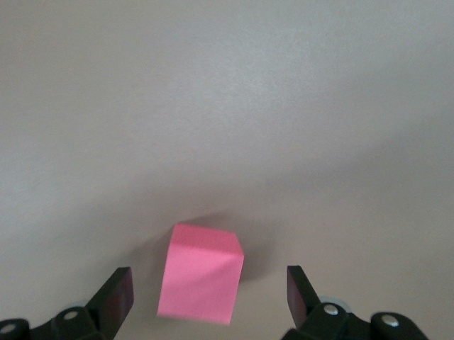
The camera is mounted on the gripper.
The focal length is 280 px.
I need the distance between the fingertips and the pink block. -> 5.3 centimeters.
